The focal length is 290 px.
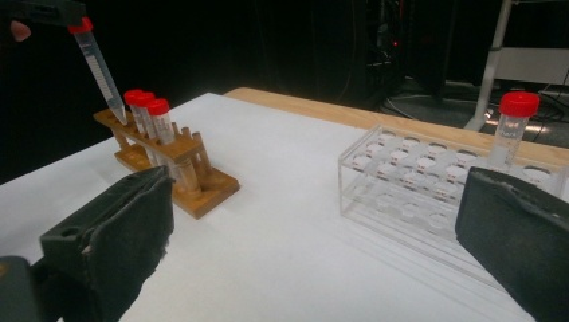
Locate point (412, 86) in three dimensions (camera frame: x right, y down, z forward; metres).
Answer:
(0.922, -0.529, 2.080)

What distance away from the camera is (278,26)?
1.551 metres

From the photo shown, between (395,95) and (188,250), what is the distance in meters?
1.977

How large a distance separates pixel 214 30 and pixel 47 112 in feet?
2.580

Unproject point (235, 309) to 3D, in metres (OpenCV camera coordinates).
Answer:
(-0.040, 0.122, 0.238)

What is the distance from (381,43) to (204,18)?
1154 millimetres

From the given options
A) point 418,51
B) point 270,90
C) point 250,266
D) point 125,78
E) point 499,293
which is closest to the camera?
point 499,293

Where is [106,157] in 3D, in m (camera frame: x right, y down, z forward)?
(-0.304, -0.005, 0.497)

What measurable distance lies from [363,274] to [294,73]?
153.3 centimetres

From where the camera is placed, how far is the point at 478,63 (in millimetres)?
1870

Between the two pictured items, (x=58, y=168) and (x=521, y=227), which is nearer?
(x=521, y=227)

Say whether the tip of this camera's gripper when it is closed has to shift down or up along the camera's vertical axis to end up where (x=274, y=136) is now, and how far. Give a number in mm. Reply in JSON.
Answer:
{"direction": "up", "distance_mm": 46}

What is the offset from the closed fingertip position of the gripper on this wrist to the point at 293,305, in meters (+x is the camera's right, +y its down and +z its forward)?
(-0.001, 0.110, 0.122)

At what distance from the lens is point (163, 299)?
255mm

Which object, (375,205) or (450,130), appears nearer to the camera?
(375,205)

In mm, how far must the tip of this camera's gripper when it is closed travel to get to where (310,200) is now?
226

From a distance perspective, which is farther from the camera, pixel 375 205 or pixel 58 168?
pixel 58 168

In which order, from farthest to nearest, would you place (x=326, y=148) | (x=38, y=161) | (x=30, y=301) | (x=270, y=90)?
1. (x=270, y=90)
2. (x=38, y=161)
3. (x=326, y=148)
4. (x=30, y=301)

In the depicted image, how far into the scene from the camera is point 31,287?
0.165 ft

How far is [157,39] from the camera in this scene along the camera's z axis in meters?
1.116

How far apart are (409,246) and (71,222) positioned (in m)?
0.264

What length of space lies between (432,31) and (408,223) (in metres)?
1.672

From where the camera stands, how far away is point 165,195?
86 mm

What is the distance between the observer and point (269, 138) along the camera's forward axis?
0.470 m

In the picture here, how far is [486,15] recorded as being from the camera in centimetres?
171.7

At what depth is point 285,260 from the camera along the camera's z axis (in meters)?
0.271

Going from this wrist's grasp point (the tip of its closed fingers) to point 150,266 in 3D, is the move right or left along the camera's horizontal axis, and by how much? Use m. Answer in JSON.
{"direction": "left", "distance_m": 0.046}
